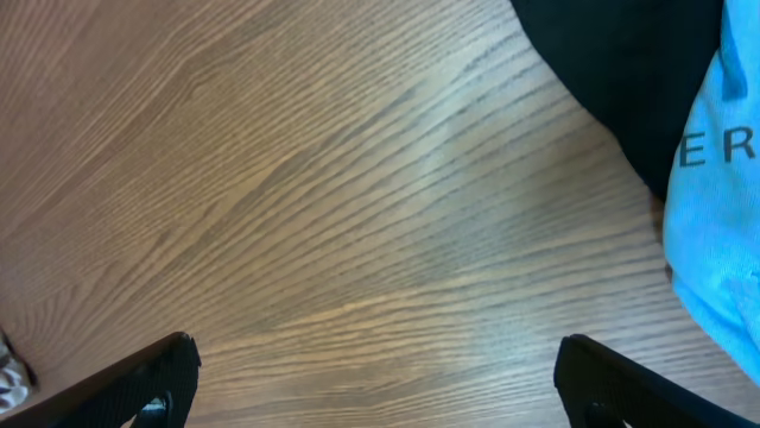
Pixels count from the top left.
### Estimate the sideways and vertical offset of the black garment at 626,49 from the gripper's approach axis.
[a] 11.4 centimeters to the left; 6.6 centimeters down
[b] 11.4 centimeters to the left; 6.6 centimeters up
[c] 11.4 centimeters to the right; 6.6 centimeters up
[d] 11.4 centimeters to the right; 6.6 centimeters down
c

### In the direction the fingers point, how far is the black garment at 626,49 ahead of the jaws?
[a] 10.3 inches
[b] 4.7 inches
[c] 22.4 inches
b

